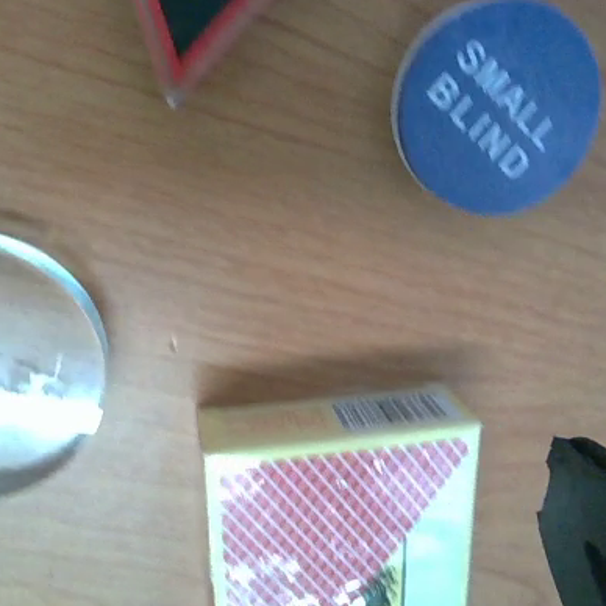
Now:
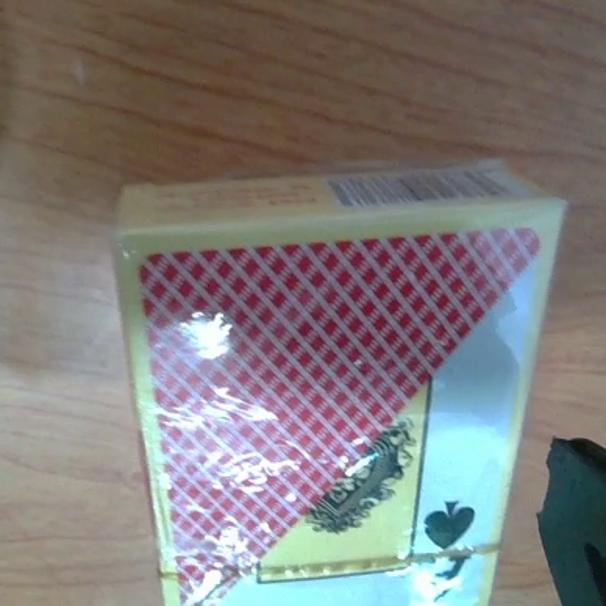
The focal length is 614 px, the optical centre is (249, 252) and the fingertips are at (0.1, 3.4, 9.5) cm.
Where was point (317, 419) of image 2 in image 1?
[331, 569]
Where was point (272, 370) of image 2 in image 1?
[301, 536]
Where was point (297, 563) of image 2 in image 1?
out of view
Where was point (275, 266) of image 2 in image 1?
[304, 469]
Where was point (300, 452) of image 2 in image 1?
[320, 592]
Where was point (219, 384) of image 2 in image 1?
[266, 547]
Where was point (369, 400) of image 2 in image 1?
[365, 554]
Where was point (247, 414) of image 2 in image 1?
[285, 567]
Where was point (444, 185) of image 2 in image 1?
[406, 408]
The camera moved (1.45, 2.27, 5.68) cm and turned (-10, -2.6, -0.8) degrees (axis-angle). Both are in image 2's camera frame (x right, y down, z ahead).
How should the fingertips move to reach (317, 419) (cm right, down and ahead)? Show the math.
Match in image 1: (331, 569)
Lens distortion: small
With the camera's turn undone = (331, 569) rotated by (10, 2.6, 0.8) degrees = (349, 446)
Shift in x = 349 - 317 = 32 px
Pixels from centre = 349 - 249 = 100 px
Depth = (focal length * move right - pixels from centre * move ahead) / shift = (614 * 1.45 - 100 * 5.68) / 32 = (890.3 - 568) / 32 = 322.3 / 32 = 10.1 cm
Right of the camera = (x - centre x) * depth / focal length = (317 - 249) * 10.1 / 614 = 1.1 cm
Down from the camera = (y - centre y) * depth / focal length = (419 - 252) * 10.1 / 614 = 2.7 cm
From the fingertips = (right, down, depth) - fingertips = (1.1, 2.7, 10.1) - (0.1, 3.4, 9.5) = (1.0, -0.7, 0.6) cm
Between the fingers? maybe
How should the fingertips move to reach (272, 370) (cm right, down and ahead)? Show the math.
Match in image 1: (301, 536)
Lens distortion: small
With the camera's turn undone = (301, 536) rotated by (10, 2.6, 0.8) degrees = (322, 416)
Shift in x = 322 - 272 = 50 px
Pixels from centre = 322 - 249 = 73 px
Depth = (focal length * move right - pixels from centre * move ahead) / shift = (614 * 1.45 - 73 * 5.68) / 50 = (890.3 - 414.64) / 50 = 475.66 / 50 = 9.5 cm
Right of the camera = (x - centre x) * depth / focal length = (272 - 249) * 9.5 / 614 = 0.4 cm
Down from the camera = (y - centre y) * depth / focal length = (370 - 252) * 9.5 / 614 = 1.8 cm
From the fingertips = (right, down, depth) - fingertips = (0.4, 1.8, 9.5) - (0.1, 3.4, 9.5) = (0.3, -1.6, 0.0) cm
Between the fingers? maybe
